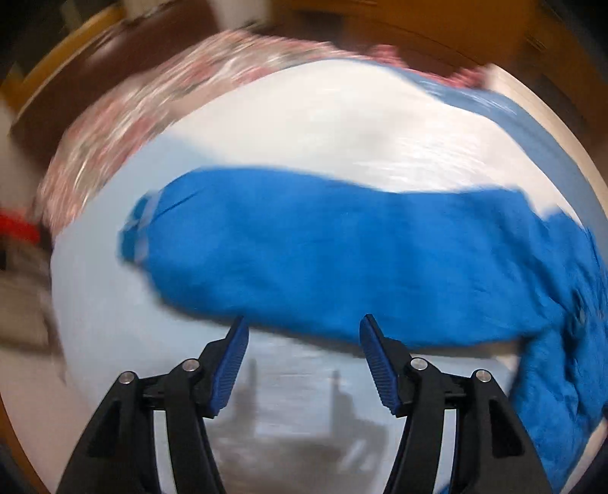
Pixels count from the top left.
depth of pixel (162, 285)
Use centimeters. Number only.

16.3

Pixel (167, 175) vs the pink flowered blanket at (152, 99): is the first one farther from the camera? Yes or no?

No

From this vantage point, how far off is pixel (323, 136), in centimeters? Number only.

24.2

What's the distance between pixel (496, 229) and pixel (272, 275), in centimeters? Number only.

21.0

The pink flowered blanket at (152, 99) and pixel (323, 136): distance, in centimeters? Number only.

130.5

